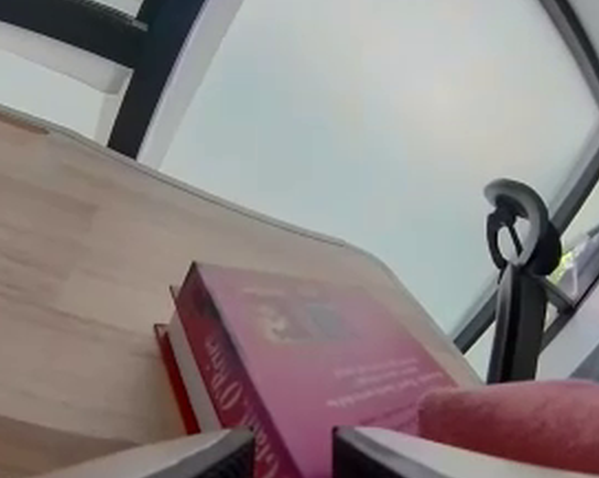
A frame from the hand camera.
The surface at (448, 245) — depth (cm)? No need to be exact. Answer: Approximately 126 cm.
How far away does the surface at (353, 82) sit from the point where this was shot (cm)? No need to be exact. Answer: The surface at (353, 82) sits about 89 cm away.
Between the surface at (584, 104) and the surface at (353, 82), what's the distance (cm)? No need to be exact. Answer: 110 cm
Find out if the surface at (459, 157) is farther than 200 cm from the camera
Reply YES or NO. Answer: NO
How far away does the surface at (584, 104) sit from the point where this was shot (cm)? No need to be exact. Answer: I'd say 113 cm.
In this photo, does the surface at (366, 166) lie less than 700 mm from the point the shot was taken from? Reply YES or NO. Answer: NO
